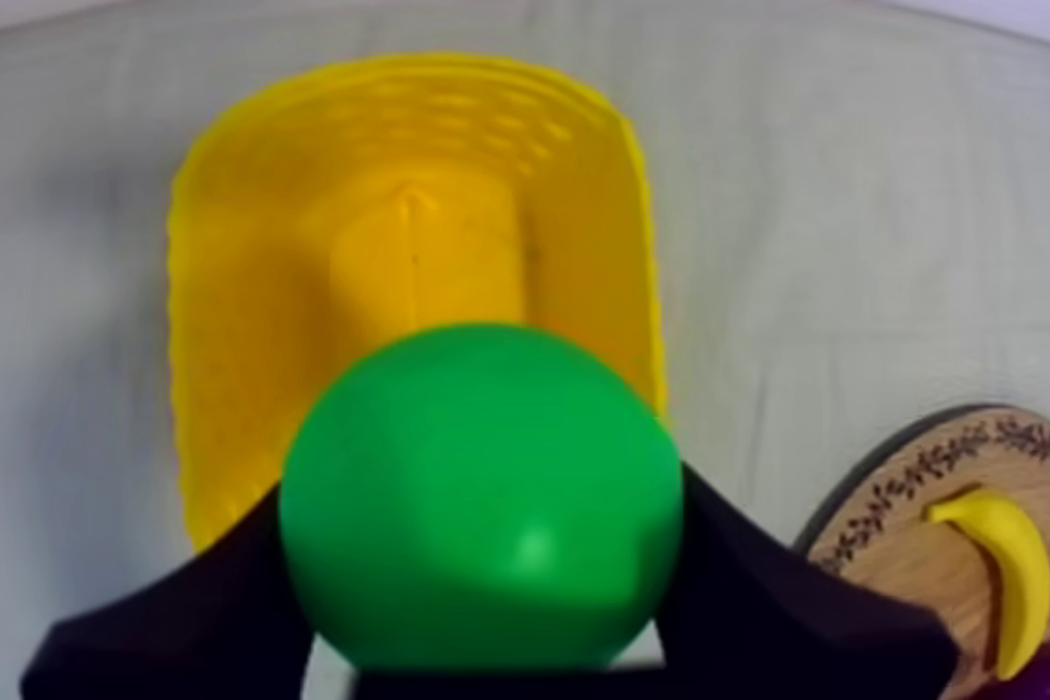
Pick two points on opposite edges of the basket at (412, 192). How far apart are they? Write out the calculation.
Actual size ≈ 19.3 cm
Opposite edges: (170, 335), (646, 194)
Apparent size = √((646 − 170)² + (335 − 194)²) = 496 px
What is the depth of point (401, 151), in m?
0.35
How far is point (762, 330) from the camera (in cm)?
38.9
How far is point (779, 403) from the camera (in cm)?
38.7
